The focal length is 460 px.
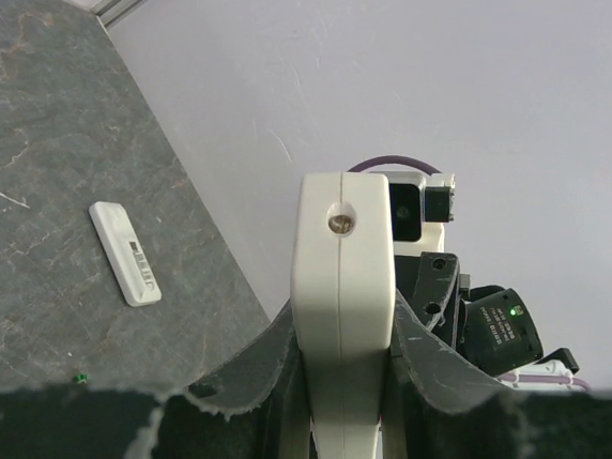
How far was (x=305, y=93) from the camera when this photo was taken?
2.592 feet

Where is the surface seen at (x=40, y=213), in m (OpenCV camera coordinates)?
(-0.272, -0.016, 0.503)

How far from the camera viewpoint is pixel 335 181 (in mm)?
101

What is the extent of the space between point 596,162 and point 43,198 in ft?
2.493

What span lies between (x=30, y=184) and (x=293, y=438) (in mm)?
512

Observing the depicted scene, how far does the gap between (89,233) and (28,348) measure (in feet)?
0.535

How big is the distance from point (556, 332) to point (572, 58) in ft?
1.461

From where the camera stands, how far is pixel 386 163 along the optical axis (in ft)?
2.501

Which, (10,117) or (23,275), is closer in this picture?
(23,275)

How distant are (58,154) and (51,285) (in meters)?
0.177

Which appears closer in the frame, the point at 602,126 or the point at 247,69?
the point at 602,126

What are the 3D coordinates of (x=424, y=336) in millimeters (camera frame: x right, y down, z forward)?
(26, 23, 98)

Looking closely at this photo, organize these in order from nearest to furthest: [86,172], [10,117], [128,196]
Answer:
1. [10,117]
2. [86,172]
3. [128,196]

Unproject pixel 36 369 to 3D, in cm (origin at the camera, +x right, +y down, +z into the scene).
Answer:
(-22.8, 12.0, 41.4)

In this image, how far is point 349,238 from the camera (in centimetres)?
9.4

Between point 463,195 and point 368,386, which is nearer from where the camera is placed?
point 368,386

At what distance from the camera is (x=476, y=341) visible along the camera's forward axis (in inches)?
12.08

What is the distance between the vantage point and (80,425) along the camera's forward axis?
0.112 ft

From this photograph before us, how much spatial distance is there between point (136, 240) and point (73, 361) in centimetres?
17.3

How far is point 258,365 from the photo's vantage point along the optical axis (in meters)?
0.086

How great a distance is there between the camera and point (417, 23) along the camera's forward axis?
0.727 metres

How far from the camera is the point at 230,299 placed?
74.2cm

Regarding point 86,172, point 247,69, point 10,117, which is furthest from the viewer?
point 247,69
